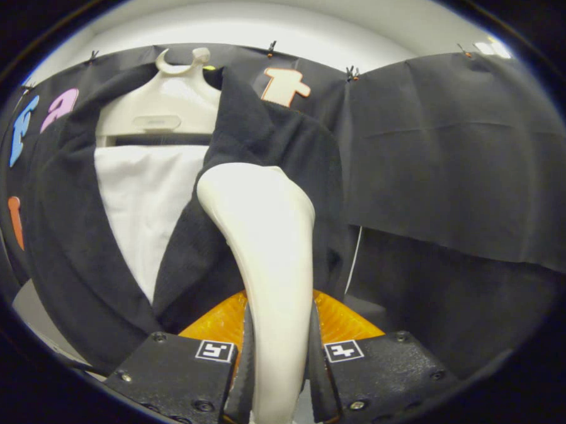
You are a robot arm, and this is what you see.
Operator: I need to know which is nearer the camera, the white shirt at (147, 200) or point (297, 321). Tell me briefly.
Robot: Point (297, 321), by the look of it.
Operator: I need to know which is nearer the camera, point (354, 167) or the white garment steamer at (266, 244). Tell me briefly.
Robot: The white garment steamer at (266, 244), by the look of it.
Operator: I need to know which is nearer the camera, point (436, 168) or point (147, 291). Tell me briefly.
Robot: Point (147, 291), by the look of it.
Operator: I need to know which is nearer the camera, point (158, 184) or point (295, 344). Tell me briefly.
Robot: Point (295, 344), by the look of it.
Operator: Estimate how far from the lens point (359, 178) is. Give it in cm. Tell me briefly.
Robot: About 66.1 centimetres.
